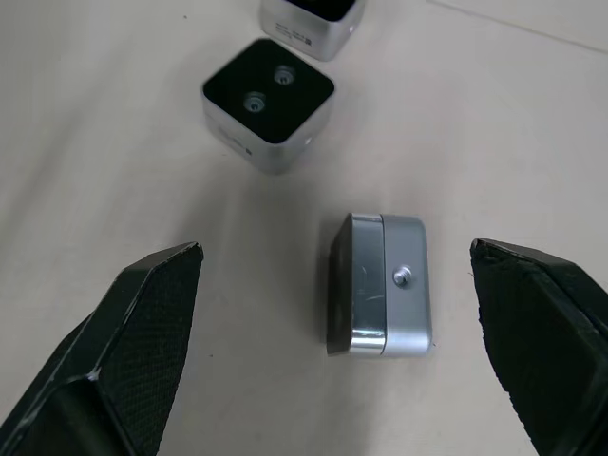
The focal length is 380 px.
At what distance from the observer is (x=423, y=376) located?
0.465 ft

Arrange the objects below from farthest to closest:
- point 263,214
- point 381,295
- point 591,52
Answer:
point 591,52
point 263,214
point 381,295

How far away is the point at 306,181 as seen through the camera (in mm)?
170

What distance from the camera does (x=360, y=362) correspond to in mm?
143

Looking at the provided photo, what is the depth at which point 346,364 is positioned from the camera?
0.467 ft

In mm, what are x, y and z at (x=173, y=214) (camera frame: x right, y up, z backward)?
(-52, 4, -154)

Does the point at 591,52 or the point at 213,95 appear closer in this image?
the point at 213,95

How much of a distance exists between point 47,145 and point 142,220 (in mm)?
53

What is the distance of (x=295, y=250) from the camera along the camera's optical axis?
0.514 feet

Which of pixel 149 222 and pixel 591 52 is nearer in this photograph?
pixel 149 222

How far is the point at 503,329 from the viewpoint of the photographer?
0.08 meters

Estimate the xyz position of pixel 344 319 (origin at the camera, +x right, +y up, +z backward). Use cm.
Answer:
(1.5, -3.2, -12.6)

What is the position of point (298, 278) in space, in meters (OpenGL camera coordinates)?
(0.000, -0.022, -0.152)

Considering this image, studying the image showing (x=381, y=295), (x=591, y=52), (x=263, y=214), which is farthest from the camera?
(x=591, y=52)

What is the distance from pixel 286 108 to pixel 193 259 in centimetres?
8.7

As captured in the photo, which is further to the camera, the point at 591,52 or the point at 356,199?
the point at 591,52

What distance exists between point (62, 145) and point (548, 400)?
0.18 meters

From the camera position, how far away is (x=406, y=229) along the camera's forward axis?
134mm

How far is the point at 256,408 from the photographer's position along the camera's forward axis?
5.12 inches

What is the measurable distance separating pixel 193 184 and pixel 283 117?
1.88 inches

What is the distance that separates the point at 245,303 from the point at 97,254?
0.196 ft

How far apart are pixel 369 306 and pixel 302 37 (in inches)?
5.34

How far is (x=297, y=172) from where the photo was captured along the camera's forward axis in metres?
0.17
